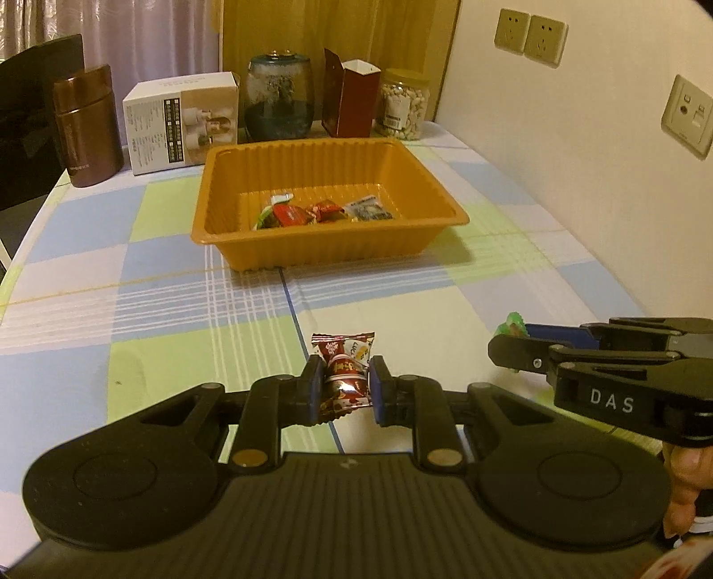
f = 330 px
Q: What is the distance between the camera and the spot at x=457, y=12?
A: 540 mm
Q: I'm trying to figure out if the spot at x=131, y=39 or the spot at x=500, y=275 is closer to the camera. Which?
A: the spot at x=500, y=275
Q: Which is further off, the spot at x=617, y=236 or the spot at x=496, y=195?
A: the spot at x=496, y=195
